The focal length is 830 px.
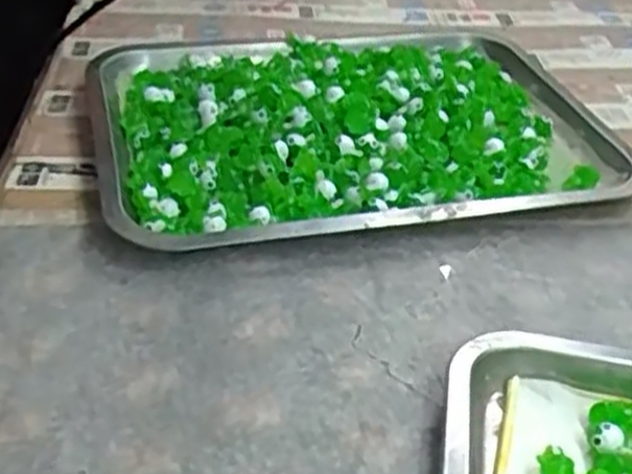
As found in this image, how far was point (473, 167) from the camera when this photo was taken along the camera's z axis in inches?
21.03

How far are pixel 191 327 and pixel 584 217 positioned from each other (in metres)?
0.261

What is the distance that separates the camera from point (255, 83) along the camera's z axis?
580 mm

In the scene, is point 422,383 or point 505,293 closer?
point 422,383

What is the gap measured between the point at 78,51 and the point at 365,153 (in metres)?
0.304

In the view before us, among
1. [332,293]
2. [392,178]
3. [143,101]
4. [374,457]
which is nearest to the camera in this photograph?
[374,457]

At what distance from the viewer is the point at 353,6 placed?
0.809 meters

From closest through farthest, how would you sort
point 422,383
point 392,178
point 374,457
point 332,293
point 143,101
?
1. point 374,457
2. point 422,383
3. point 332,293
4. point 392,178
5. point 143,101

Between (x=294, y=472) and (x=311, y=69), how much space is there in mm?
334

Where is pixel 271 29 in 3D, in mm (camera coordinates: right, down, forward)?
(-41, -188, 751)

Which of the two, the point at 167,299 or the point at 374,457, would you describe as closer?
the point at 374,457

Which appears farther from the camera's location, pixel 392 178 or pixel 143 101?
pixel 143 101

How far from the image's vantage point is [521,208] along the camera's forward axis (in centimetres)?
52.0

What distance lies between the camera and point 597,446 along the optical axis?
1.210 feet

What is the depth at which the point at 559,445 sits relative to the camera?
37.0 cm

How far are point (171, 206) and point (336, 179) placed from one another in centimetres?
10.5

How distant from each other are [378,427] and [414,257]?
13.4cm

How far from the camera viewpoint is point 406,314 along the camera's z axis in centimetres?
44.5

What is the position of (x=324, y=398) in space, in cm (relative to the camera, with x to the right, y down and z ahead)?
(0.4, 7.7, 39.4)

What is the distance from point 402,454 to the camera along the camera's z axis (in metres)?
0.371

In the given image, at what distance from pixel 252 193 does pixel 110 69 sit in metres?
0.206

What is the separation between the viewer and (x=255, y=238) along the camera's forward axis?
1.546 ft

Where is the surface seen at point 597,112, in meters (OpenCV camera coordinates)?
(0.214, -0.095, 0.632)
